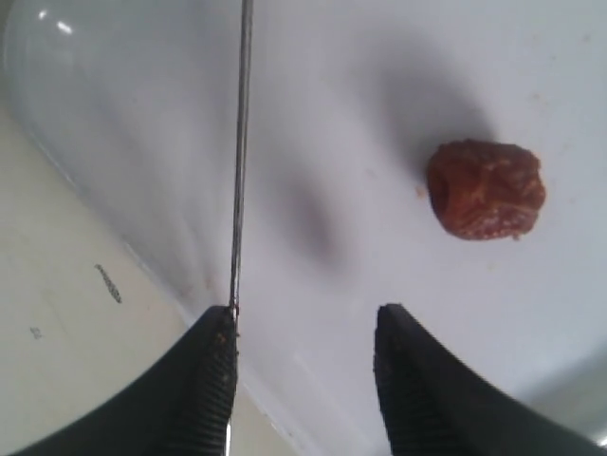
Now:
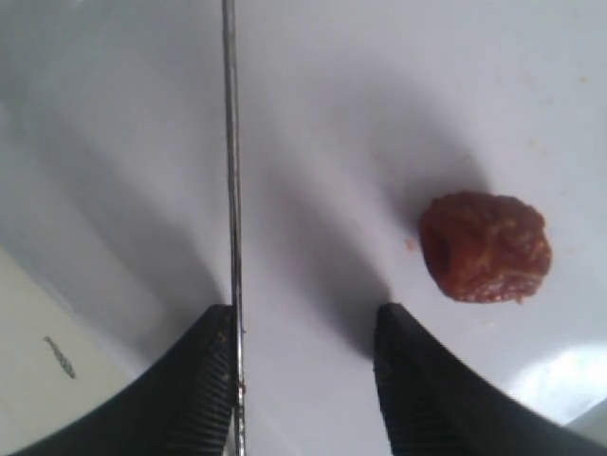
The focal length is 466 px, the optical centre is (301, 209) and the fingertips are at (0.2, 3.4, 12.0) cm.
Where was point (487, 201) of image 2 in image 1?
[487, 145]
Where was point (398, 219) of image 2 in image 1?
[409, 167]
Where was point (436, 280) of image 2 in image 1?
[439, 219]
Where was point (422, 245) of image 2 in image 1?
[429, 189]
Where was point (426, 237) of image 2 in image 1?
[432, 181]
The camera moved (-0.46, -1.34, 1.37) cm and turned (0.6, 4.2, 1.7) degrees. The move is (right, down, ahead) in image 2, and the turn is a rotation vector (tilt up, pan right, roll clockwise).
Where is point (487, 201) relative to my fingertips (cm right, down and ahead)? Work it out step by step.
In image 1: (487, 145)
Lens distortion: small
Corrected for the turn = (487, 145) rotated by (-0.6, -4.2, -1.7) degrees = (446, 147)
Disparity in y = 147 - 201 = -54 px
Pixels from centre = 147 - 209 = -62 px
Depth = (focal length * move down - pixels from centre * move ahead) / disparity = (466 * (-1.34) - (-62) * 1.37) / (-54) = (-624.44 - (-84.94)) / (-54) = -539.5 / (-54) = 10.0 cm
Right of the camera = (x - centre x) * depth / focal length = (487 - 301) * 10.0 / 466 = 4.0 cm
Down from the camera = (y - centre y) * depth / focal length = (201 - 209) * 10.0 / 466 = -0.2 cm
From the fingertips = (right, down, depth) - fingertips = (4.0, -0.2, 10.0) - (0.2, 3.4, 12.0) = (3.8, -3.6, -2.0) cm
Between the fingers? no
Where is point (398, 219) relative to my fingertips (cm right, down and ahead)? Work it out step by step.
In image 1: (409, 167)
Lens distortion: small
Corrected for the turn = (409, 167) rotated by (-0.6, -4.2, -1.7) degrees = (372, 170)
Disparity in y = 170 - 219 = -49 px
Pixels from centre = 170 - 209 = -39 px
Depth = (focal length * move down - pixels from centre * move ahead) / disparity = (466 * (-1.34) - (-39) * 1.37) / (-49) = (-624.44 - (-53.43)) / (-49) = -571.01 / (-49) = 11.7 cm
Right of the camera = (x - centre x) * depth / focal length = (398 - 301) * 11.7 / 466 = 2.4 cm
Down from the camera = (y - centre y) * depth / focal length = (219 - 209) * 11.7 / 466 = 0.3 cm
From the fingertips = (right, down, depth) - fingertips = (2.4, 0.3, 11.7) - (0.2, 3.4, 12.0) = (2.2, -3.1, -0.3) cm
Between the fingers? no
